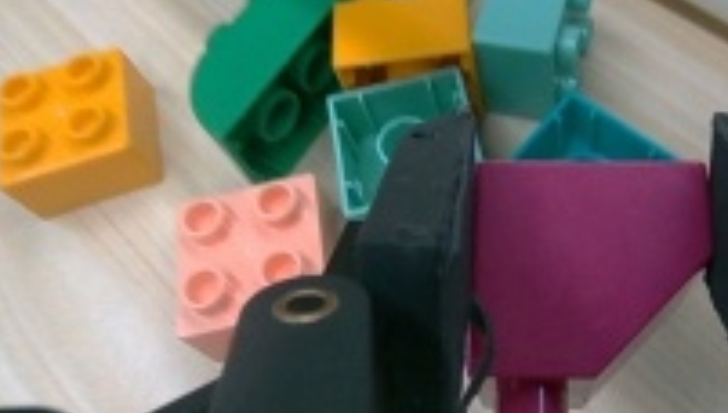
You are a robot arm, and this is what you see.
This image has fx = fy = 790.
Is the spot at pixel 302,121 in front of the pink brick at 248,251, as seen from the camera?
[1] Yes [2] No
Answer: 2
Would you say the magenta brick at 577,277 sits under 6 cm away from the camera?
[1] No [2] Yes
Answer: 1
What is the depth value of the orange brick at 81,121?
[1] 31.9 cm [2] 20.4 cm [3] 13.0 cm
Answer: 2
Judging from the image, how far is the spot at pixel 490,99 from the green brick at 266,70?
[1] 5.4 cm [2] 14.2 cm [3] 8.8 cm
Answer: 1
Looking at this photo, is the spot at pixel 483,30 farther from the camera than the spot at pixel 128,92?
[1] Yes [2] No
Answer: 2
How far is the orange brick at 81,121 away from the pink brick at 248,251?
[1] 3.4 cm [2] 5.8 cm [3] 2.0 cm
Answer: 2
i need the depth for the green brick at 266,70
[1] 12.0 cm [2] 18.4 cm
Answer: 2
